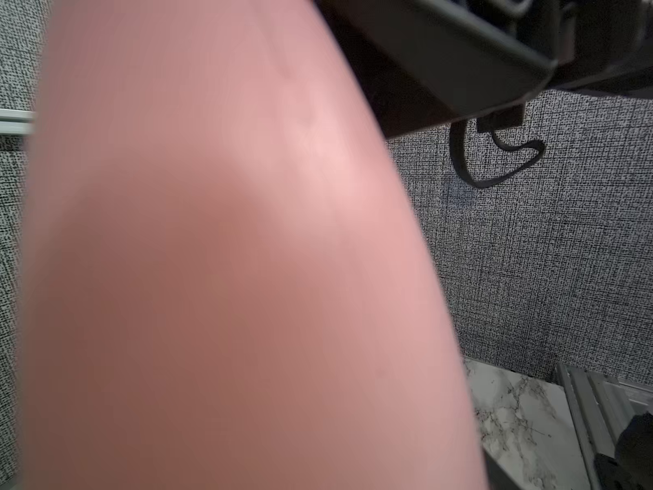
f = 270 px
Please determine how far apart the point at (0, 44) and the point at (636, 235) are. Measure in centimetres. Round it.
98 cm

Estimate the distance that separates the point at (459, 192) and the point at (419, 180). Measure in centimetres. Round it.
8 cm

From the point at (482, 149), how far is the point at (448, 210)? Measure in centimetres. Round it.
13 cm

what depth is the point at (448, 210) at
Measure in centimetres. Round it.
61 cm

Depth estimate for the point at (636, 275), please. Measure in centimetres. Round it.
49 cm

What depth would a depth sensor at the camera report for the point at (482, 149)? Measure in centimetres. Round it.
55 cm

